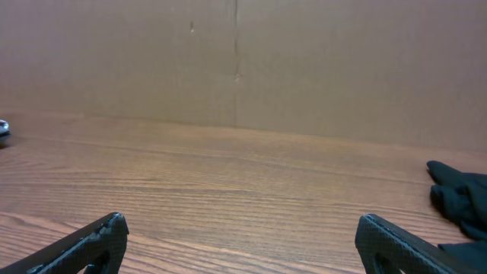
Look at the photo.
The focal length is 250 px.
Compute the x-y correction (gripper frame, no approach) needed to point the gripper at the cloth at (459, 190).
right by 31 centimeters; down by 15 centimeters
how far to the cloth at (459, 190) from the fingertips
approx 41 centimeters
